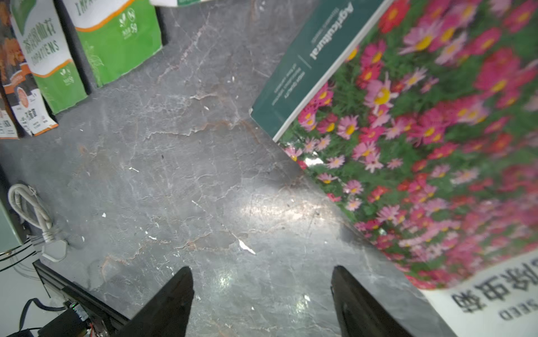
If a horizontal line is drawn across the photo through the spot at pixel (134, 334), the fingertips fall above it.
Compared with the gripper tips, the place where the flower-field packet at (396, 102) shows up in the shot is higher.
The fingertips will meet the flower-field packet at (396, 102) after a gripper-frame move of 5.7 cm to the right, 7.5 cm up and 2.3 cm forward.
